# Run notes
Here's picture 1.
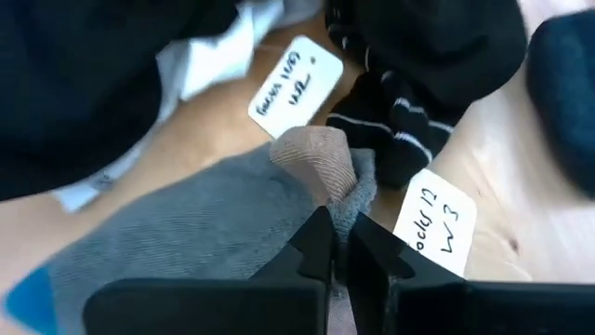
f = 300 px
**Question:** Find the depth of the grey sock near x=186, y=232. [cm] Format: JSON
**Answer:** {"value_cm": 13.8}

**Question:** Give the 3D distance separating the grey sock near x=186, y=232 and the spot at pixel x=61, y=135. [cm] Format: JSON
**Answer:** {"value_cm": 6.8}

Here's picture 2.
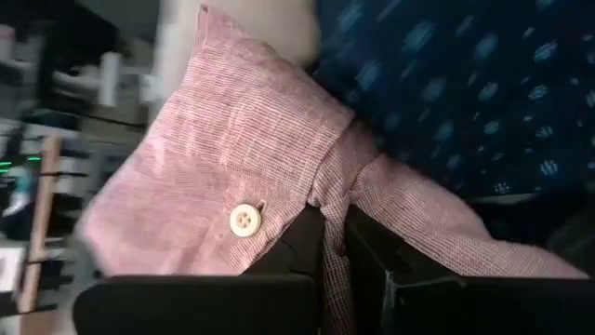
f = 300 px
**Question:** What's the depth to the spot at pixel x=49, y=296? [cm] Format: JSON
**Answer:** {"value_cm": 201.9}

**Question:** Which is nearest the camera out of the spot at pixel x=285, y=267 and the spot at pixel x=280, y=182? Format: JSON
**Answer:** {"value": "spot at pixel x=285, y=267"}

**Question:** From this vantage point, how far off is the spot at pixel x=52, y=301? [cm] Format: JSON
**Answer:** {"value_cm": 202.9}

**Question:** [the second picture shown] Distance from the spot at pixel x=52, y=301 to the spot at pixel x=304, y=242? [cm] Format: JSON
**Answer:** {"value_cm": 272.6}

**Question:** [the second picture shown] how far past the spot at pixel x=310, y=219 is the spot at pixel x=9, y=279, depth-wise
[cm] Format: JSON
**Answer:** {"value_cm": 169.9}

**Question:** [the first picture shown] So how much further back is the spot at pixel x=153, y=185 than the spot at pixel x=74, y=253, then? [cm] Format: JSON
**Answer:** {"value_cm": 2.3}

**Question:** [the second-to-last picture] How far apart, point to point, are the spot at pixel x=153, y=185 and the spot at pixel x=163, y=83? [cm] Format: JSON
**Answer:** {"value_cm": 5.4}

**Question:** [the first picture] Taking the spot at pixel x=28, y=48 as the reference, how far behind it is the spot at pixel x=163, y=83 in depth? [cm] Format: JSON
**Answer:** {"value_cm": 3.1}

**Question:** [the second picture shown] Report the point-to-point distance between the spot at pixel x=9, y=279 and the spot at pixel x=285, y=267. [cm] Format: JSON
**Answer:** {"value_cm": 253.2}

